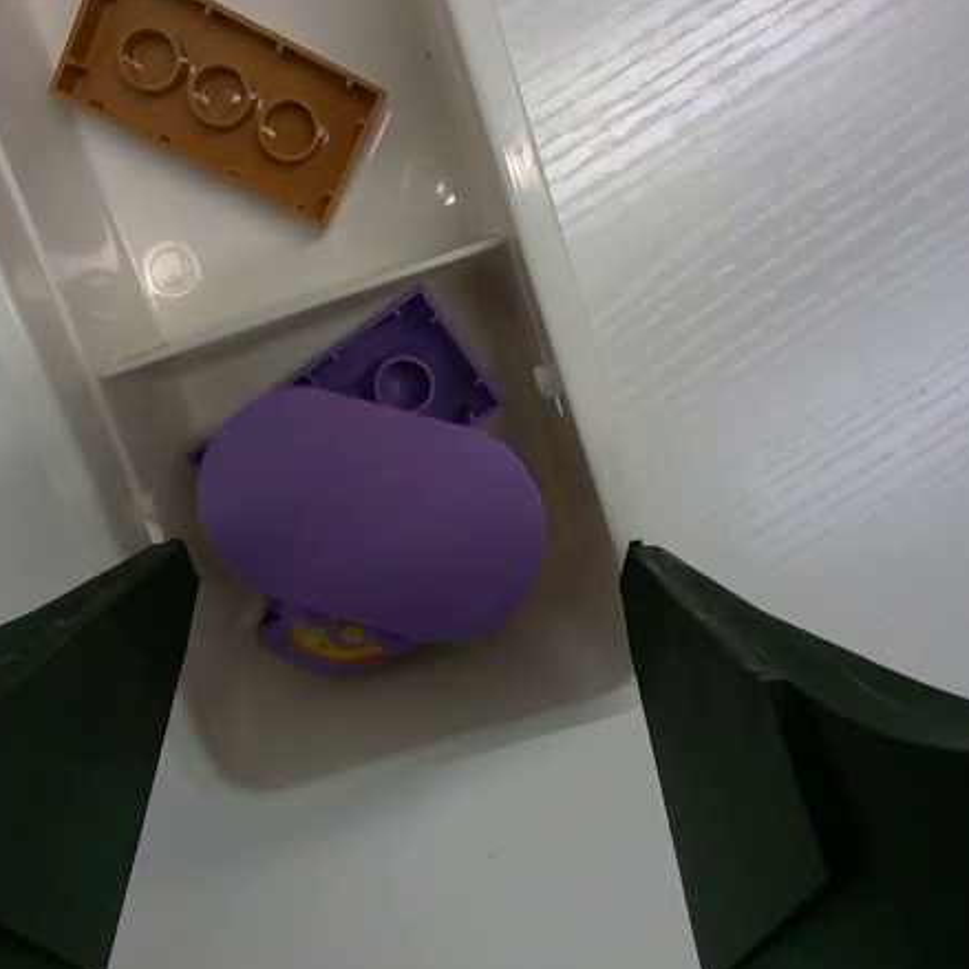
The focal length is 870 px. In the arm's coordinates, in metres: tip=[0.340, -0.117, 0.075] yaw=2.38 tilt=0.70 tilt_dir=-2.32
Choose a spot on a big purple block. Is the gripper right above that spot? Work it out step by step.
Big purple block: at (371, 515)
Spot straight below the gripper: (405, 555)
Offset right in the image ≈ -0.006 m
Offset up in the image ≈ 0.007 m
Image right, in the arm's axes = (cos(yaw), sin(yaw)) = (cos(2.38), sin(2.38)) = (-0.724, 0.690)
Image up, in the arm's axes = (-sin(yaw), cos(yaw)) = (-0.690, -0.724)
Move = offset right × image right + offset up × image up = -0.006 × (-0.724, 0.690) + 0.007 × (-0.690, -0.724) = (0.000, -0.009) m
New position = tip + move = (0.340, -0.117) + (0.000, -0.009) = (0.340, -0.126) m
Length of the move = √(0.000² + (-0.009)²) = 0.009 m
Lined up (within 0.02 m)? 0.009 < 0.02, so yes
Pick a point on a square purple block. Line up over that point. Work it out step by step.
Square purple block: at (402, 365)
Spot straight below the gripper: (405, 555)
Offset right in the image ≈ -0.003 m
Offset up in the image ≈ 0.030 m
Image right, in the arm's axes = (cos(yaw), sin(yaw)) = (cos(2.38), sin(2.38)) = (-0.724, 0.690)
Image up, in the arm's axes = (-sin(yaw), cos(yaw)) = (-0.690, -0.724)
Move = offset right × image right + offset up × image up = -0.003 × (-0.724, 0.690) + 0.030 × (-0.690, -0.724) = (-0.019, -0.024) m
New position = tip + move = (0.340, -0.117) + (-0.019, -0.024) = (0.321, -0.141) m
Length of the move = √((-0.019)² + (-0.024)²) = 0.031 m
Lined up before moving (within 0.02 m)? 0.031 ≥ 0.02, so no
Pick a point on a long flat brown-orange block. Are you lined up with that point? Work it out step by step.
Long flat brown-orange block: at (217, 84)
Spot straight below the gripper: (405, 555)
Offset right in the image ≈ -0.042 m
Offset up in the image ≈ 0.090 m
Image right, in the arm's axes = (cos(yaw), sin(yaw)) = (cos(2.38), sin(2.38)) = (-0.724, 0.690)
Image up, in the arm's axes = (-sin(yaw), cos(yaw)) = (-0.690, -0.724)
Move = offset right × image right + offset up × image up = -0.042 × (-0.724, 0.690) + 0.090 × (-0.690, -0.724) = (-0.032, -0.094) m
New position = tip + move = (0.340, -0.117) + (-0.032, -0.094) = (0.308, -0.211) m
Length of the move = √((-0.032)² + (-0.094)²) = 0.099 m
Lined up (within 0.02 m)? 0.099 ≥ 0.02, so no
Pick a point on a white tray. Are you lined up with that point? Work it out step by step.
White tray: at (499, 168)
Spot straight below the gripper: (405, 555)
Offset right in the image ≈ 0.016 m
Offset up in the image ≈ 0.065 m
Image right, in the arm's axes = (cos(yaw), sin(yaw)) = (cos(2.38), sin(2.38)) = (-0.724, 0.690)
Image up, in the arm's axes = (-sin(yaw), cos(yaw)) = (-0.690, -0.724)
Move = offset right × image right + offset up × image up = 0.016 × (-0.724, 0.690) + 0.065 × (-0.690, -0.724) = (-0.056, -0.036) m
New position = tip + move = (0.340, -0.117) + (-0.056, -0.036) = (0.284, -0.153) m
Length of the move = √((-0.056)² + (-0.036)²) = 0.067 m
Lined up (within 0.02 m)? 0.067 ≥ 0.02, so no
